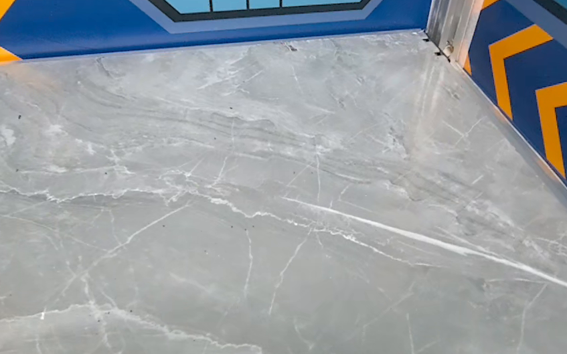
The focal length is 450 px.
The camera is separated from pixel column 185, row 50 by 0.435m.
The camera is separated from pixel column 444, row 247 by 0.281m.
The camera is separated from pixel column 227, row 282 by 0.265m.
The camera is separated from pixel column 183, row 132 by 0.354m.
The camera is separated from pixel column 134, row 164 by 0.331m.
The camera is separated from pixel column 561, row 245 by 0.282m.
